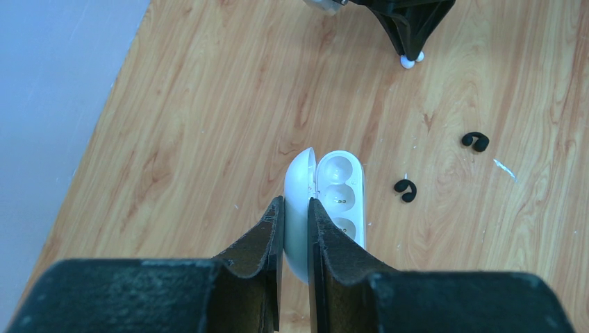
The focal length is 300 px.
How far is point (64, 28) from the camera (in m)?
0.421
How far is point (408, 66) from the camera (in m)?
0.381
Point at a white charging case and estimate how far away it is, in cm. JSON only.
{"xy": [328, 182], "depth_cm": 15.1}
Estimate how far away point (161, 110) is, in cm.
46.9
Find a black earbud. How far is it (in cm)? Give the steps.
Pixel: (479, 146)
Edge pixels: (465, 135), (487, 146)
Span in pixels = √((487 − 465)² + (146 − 135)²) = 25 px
True span ≈ 2.6 cm
Depth = focal length × true span / span in pixels = 300 × 2.6 / 25 = 31.2 cm
